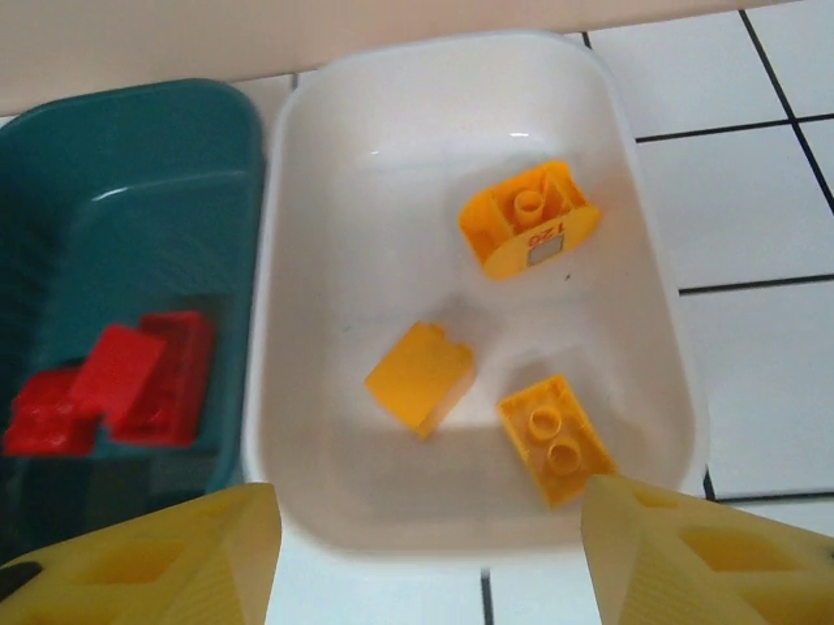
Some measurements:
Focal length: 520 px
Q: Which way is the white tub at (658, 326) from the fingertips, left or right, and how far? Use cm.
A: right: 9 centimetres
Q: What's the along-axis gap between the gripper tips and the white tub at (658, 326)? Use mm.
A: 106 millimetres
